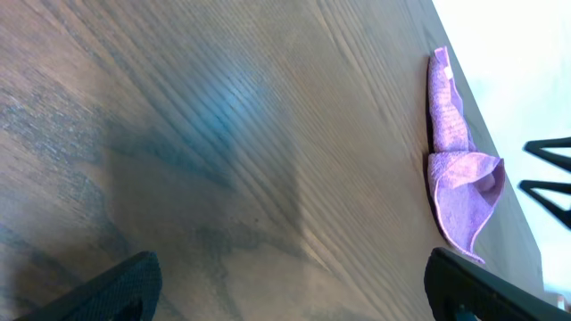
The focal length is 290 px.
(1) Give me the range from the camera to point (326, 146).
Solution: Maybe 9.8 inches.
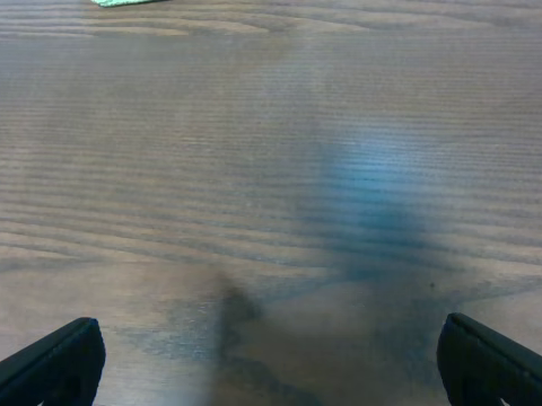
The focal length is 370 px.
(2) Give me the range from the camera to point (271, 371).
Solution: Maybe 6.5 inches.
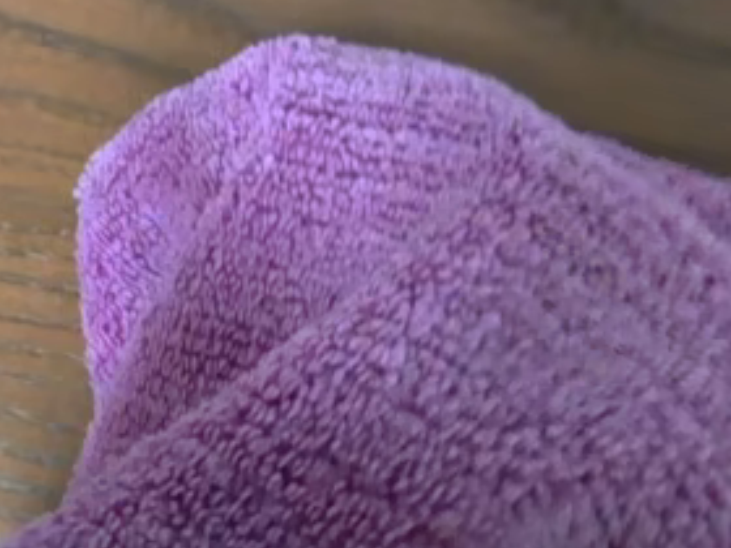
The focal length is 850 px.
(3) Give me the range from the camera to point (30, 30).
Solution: Maybe 7.1 inches.
